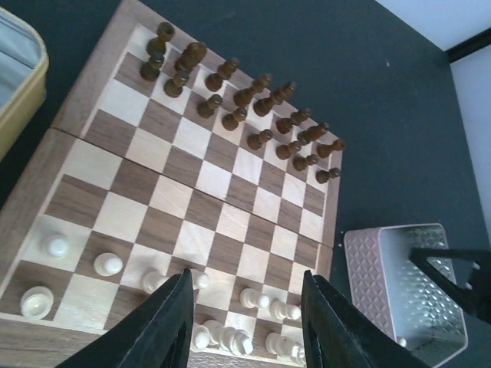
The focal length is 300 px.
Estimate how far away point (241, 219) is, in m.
0.276
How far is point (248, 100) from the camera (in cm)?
29.7
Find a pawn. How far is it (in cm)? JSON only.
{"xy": [256, 141], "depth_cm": 29.4}
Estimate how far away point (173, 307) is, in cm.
7.2
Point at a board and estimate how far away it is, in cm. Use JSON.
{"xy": [164, 189], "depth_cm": 24.2}
